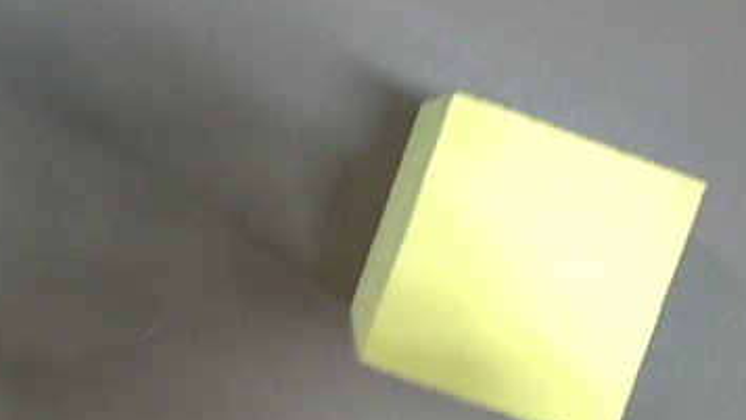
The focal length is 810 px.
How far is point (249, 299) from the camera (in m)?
0.231
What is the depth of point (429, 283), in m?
0.175
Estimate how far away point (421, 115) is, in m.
0.224
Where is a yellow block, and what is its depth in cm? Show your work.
Position in the image: (529, 243)
Edge pixels: (471, 401), (568, 132)
Span in the image = √((568 - 471)² + (401 - 132)²) = 286 px
Physical span ≈ 6.2 cm
Depth = focal length · physical span / span in the image = 810 · 6.2 / 286 = 17.6 cm
